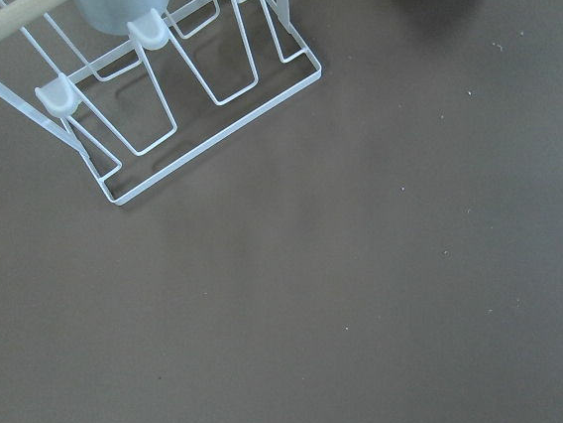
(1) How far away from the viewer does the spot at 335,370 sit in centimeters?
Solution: 38.6
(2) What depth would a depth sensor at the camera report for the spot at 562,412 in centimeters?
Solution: 37.3
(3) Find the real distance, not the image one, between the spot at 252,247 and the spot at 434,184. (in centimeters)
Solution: 17.2
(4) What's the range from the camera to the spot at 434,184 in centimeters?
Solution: 41.2
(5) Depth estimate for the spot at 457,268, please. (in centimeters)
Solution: 39.7
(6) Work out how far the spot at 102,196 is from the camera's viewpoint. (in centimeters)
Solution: 42.2
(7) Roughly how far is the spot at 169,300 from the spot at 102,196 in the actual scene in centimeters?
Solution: 11.5
